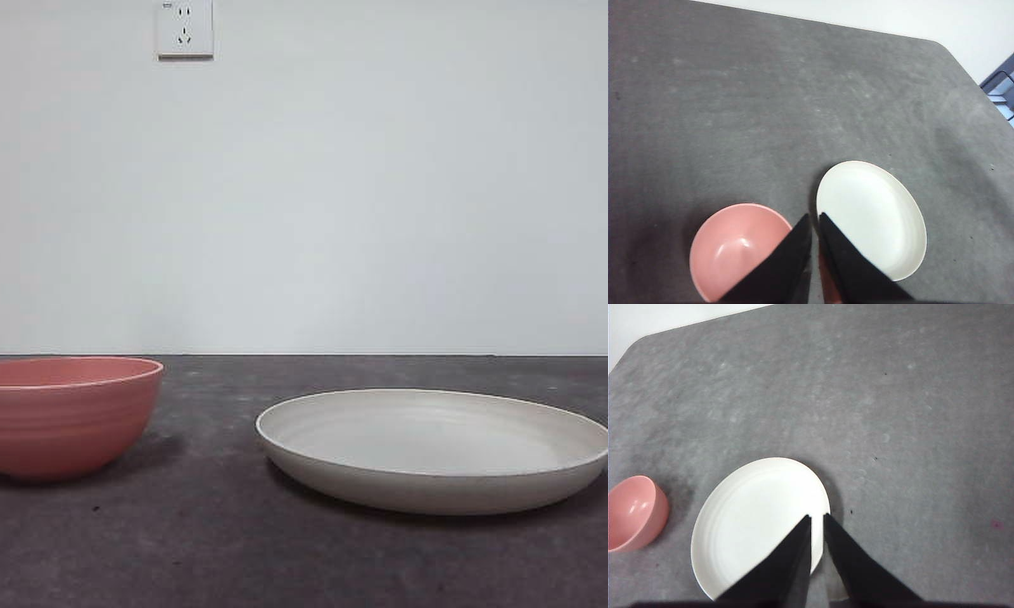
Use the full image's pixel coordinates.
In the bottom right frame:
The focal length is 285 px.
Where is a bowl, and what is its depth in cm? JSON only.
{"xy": [633, 512], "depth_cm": 48.9}
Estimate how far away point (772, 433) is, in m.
0.489
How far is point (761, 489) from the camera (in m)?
0.428
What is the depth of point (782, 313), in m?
0.686
